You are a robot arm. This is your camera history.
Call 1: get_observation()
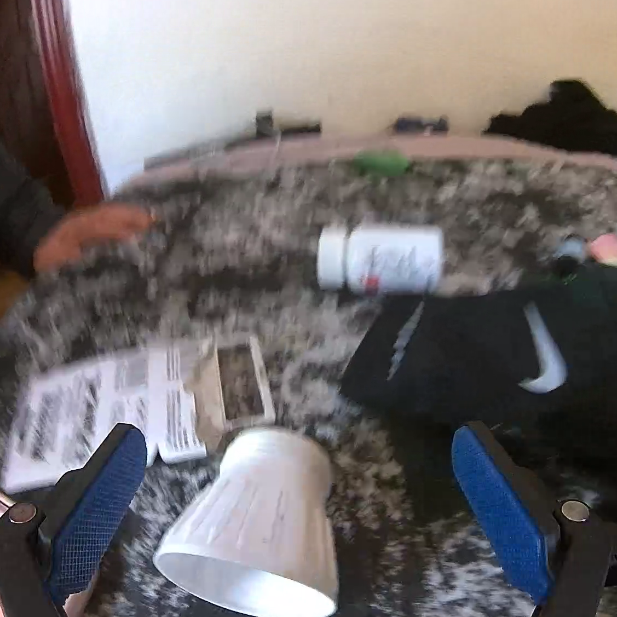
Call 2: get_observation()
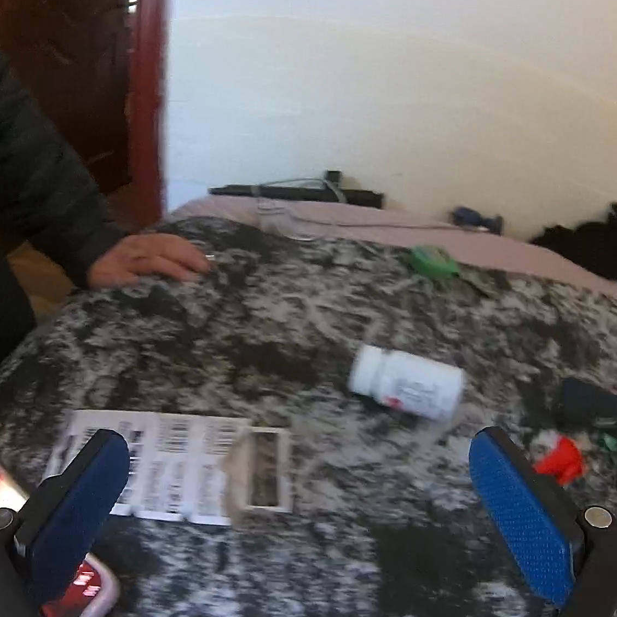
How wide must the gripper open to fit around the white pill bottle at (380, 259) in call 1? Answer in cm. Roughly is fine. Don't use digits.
four centimetres
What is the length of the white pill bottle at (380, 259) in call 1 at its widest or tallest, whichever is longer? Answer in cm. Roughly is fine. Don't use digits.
eight centimetres
